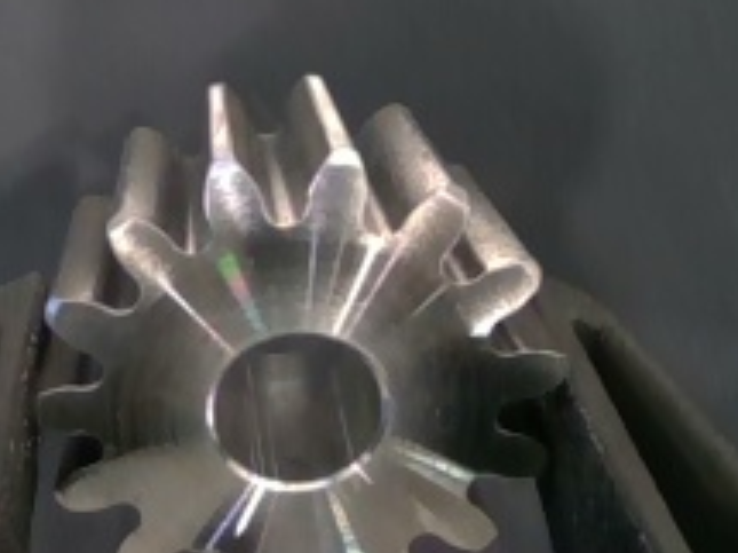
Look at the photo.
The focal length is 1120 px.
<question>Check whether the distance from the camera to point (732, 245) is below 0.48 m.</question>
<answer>yes</answer>
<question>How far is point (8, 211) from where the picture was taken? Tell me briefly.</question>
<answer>Roughly 0.180 m.</answer>
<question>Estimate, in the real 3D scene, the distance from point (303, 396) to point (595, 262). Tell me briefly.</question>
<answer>Somewhere around 0.099 m.</answer>
